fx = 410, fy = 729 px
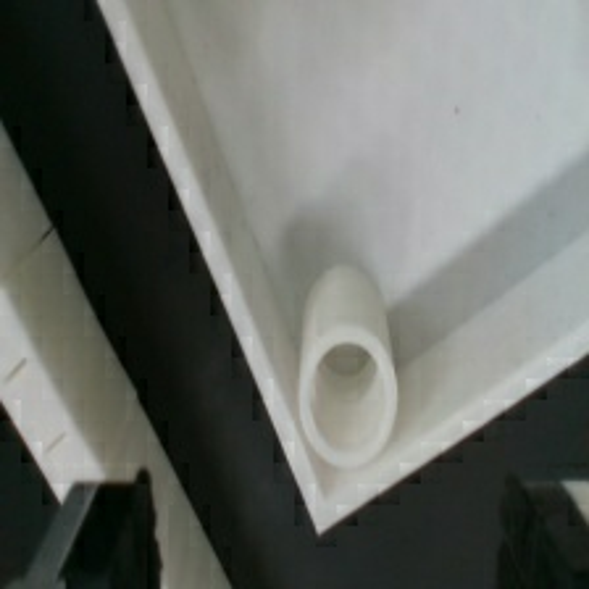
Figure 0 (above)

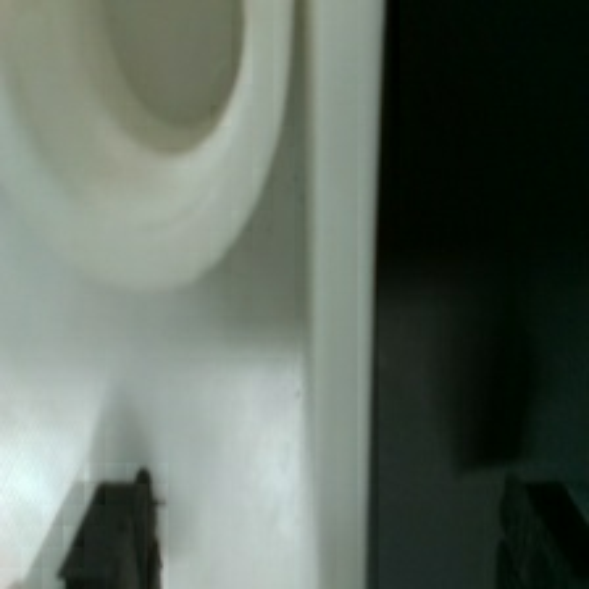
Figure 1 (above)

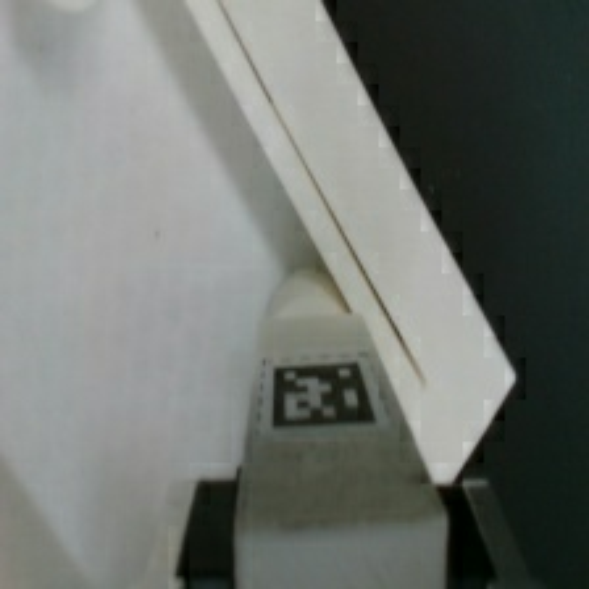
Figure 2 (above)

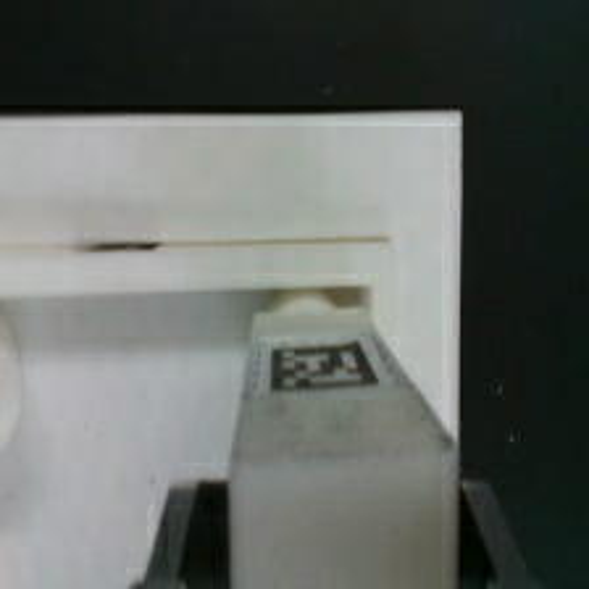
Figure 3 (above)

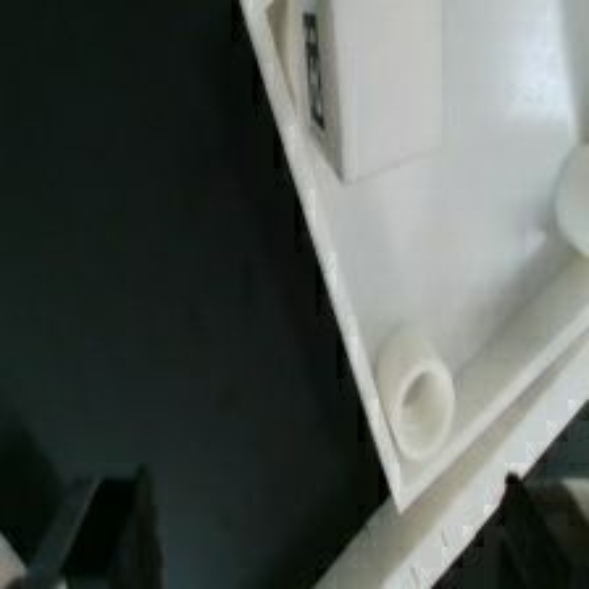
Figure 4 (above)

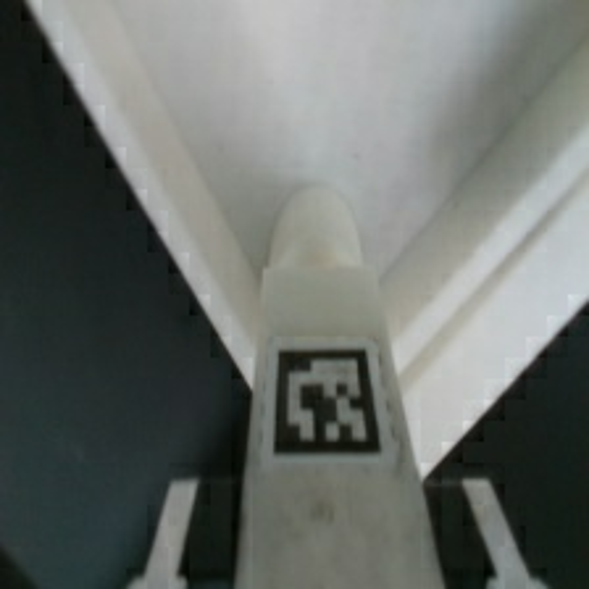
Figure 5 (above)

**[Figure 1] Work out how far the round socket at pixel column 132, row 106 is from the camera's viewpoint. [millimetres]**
74 mm.

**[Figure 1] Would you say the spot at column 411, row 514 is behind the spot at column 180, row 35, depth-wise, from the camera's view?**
Yes.

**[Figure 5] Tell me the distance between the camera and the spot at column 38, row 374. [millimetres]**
167 mm.

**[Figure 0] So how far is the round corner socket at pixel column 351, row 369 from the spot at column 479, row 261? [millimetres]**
52 mm.

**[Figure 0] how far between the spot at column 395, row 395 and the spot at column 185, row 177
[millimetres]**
77 mm.

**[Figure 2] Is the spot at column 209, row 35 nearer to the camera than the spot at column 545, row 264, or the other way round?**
The spot at column 209, row 35.

